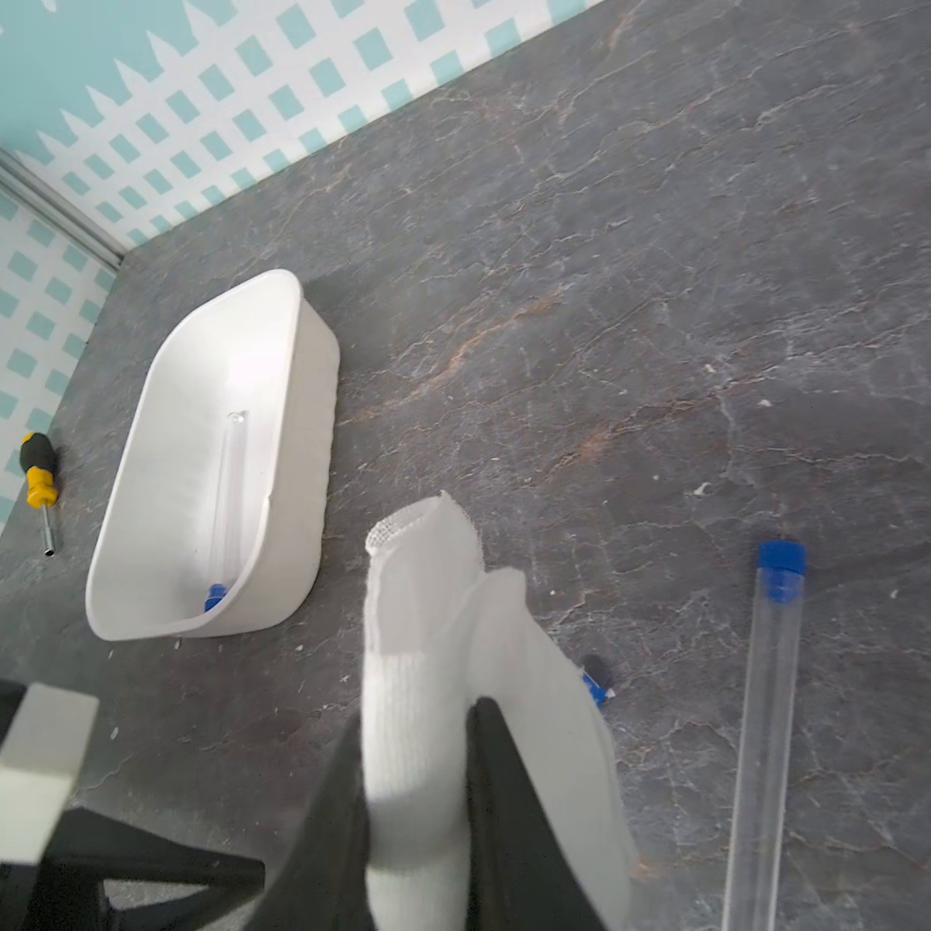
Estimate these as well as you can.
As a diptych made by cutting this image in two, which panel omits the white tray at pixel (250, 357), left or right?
right
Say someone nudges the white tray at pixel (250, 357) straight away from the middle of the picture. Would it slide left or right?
left
